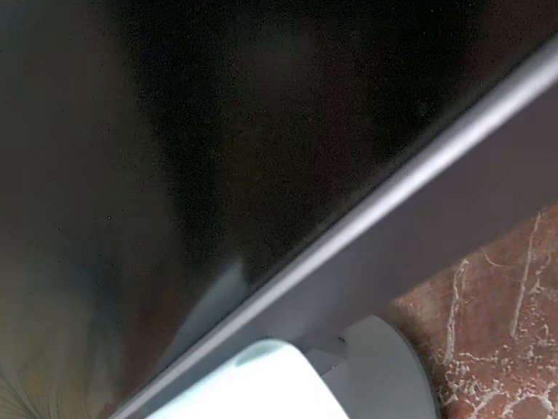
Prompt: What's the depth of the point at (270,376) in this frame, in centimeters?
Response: 8.2 cm

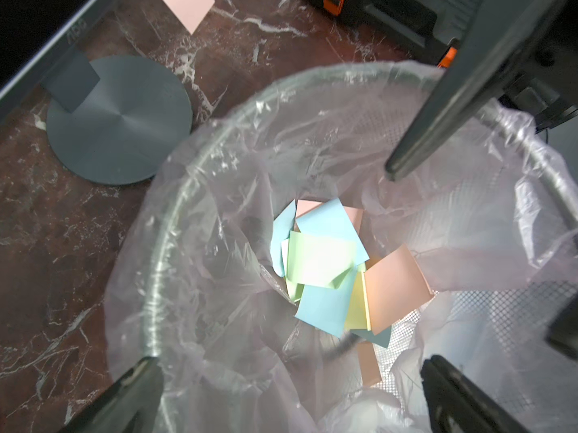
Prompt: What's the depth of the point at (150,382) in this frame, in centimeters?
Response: 8.9 cm

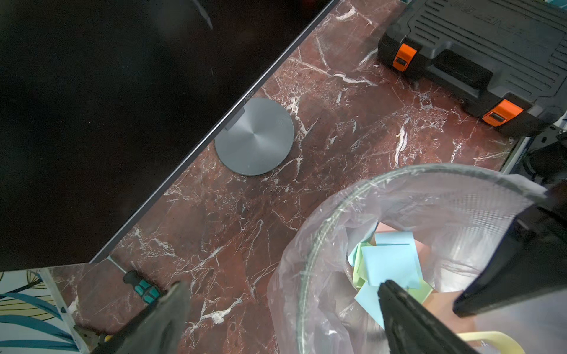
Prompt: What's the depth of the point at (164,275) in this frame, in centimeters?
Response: 42.7 cm

